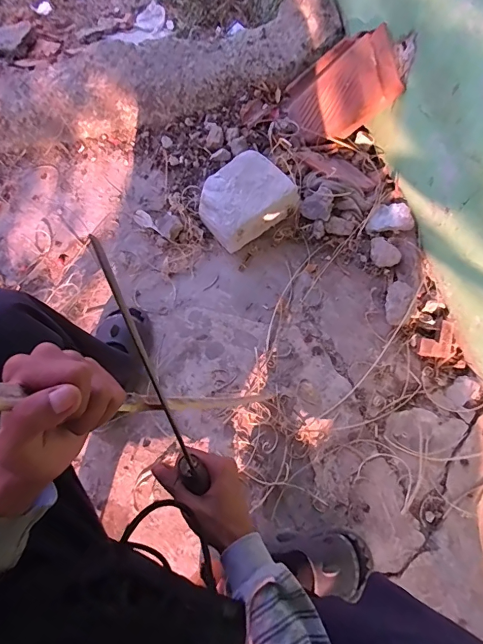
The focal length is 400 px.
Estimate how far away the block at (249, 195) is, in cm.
105.4
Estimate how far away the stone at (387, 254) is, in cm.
104.5
